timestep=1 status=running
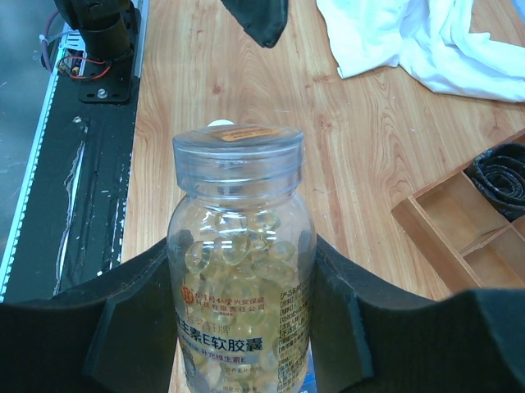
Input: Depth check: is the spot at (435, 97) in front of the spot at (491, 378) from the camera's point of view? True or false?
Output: false
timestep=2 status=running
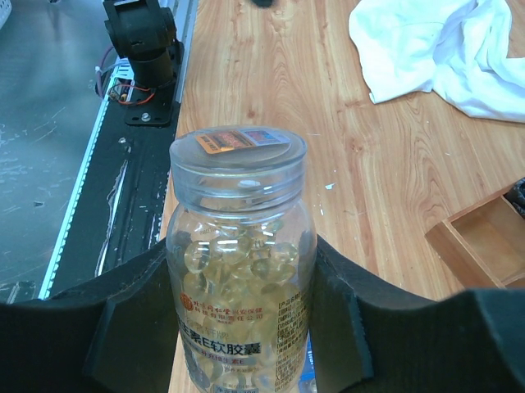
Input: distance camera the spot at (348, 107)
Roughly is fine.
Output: I'd say 0.52m.
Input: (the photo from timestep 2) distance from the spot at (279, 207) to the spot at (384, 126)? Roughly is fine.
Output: I'd say 0.47m.
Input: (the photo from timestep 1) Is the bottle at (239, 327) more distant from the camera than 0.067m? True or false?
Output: true
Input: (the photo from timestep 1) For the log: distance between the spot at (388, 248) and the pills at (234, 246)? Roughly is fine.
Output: That's roughly 0.36m.
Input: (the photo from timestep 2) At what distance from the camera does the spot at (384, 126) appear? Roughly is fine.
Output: That's 0.50m.
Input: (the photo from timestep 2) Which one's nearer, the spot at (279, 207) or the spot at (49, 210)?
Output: The closer one is the spot at (279, 207).
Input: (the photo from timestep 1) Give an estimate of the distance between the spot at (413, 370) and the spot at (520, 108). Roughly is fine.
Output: Straight line: 0.64m.
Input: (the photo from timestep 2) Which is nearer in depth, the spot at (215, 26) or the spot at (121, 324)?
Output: Pretty sure it's the spot at (121, 324).
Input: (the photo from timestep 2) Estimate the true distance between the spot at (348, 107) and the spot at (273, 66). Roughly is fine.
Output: About 0.15m apart.
